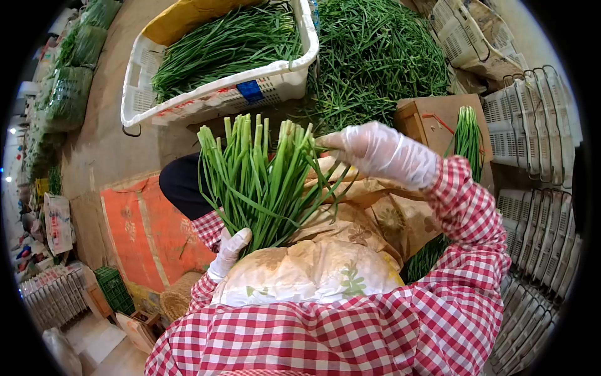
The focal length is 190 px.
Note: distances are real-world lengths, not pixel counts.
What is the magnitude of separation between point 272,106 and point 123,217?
3.811ft

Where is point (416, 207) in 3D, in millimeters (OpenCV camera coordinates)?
(257, 37, 349)

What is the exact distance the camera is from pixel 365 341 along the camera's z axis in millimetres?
105

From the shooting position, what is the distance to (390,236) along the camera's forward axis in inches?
15.40

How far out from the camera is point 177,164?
36.9cm

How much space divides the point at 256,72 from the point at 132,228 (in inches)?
46.63

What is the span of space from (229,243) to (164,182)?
23.4cm

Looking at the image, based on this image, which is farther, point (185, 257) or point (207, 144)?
point (185, 257)

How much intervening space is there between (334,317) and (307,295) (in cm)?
5.0

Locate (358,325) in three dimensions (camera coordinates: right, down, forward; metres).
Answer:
(0.051, 0.109, 0.121)

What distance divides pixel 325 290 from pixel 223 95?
56.8 centimetres

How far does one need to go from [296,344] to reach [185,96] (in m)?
0.56

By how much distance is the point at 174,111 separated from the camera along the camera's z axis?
0.50m

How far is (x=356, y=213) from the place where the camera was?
386 millimetres

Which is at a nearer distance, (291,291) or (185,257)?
(291,291)

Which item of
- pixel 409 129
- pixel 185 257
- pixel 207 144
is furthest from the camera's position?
pixel 185 257

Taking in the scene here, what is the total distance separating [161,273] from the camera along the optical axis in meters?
0.88

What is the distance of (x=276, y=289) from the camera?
0.622 feet

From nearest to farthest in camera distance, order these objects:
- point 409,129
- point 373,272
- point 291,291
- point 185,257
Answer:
1. point 291,291
2. point 373,272
3. point 409,129
4. point 185,257

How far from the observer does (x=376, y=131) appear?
7.86 inches

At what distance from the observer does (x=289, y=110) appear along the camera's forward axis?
0.73 metres

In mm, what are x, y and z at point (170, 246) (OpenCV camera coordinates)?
(-679, 307, 858)
